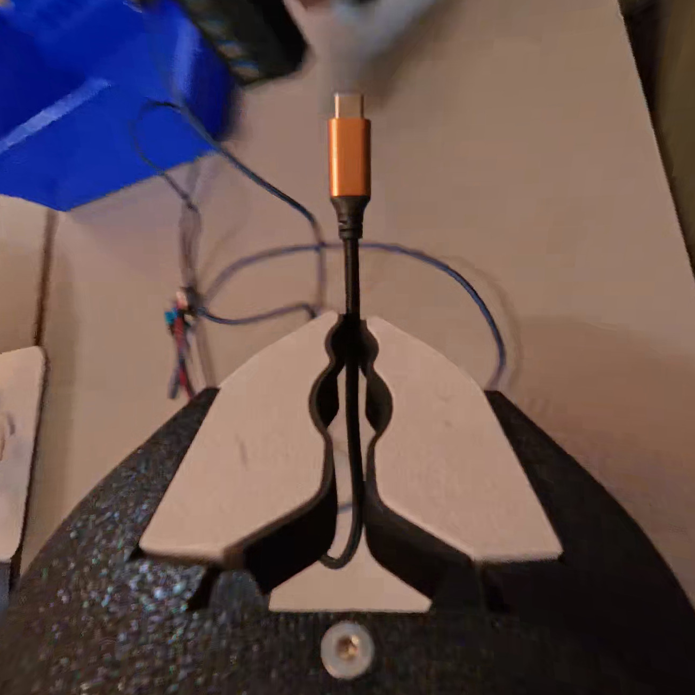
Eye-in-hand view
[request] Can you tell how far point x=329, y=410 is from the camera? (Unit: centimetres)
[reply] 10.5
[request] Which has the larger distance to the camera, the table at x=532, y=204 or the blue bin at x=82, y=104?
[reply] blue bin
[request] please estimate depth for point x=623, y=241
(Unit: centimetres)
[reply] 20.6
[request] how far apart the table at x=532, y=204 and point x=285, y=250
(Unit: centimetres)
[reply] 17.1
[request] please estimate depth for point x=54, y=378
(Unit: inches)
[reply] 18.3
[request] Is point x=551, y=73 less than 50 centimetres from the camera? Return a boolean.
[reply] true
